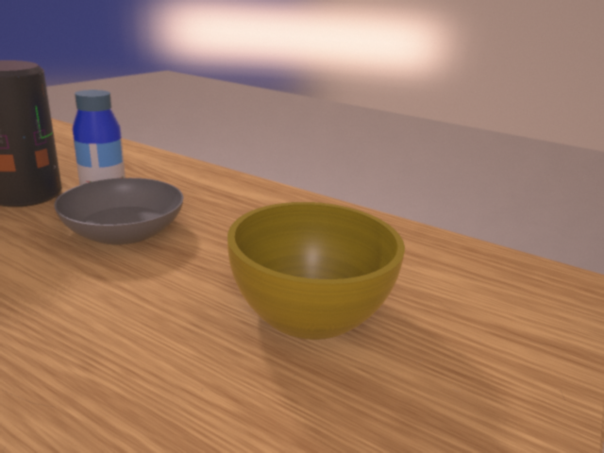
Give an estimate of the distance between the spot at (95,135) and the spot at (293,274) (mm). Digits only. 227
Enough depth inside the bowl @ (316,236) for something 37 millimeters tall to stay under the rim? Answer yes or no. Yes
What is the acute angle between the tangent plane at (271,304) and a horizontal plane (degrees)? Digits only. 75
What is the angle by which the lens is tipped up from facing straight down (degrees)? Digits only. 64
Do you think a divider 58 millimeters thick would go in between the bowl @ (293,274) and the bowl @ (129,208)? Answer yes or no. Yes
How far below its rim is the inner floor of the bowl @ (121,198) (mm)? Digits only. 23
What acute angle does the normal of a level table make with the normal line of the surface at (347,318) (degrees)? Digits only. 69
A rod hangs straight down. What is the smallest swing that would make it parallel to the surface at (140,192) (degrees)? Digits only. 33
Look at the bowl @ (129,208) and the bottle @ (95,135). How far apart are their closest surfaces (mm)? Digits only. 4
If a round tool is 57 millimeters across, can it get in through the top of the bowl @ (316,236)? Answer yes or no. Yes
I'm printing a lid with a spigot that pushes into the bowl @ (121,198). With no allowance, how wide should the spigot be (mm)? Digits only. 100
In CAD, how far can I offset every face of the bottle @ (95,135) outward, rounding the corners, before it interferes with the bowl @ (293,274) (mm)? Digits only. 188
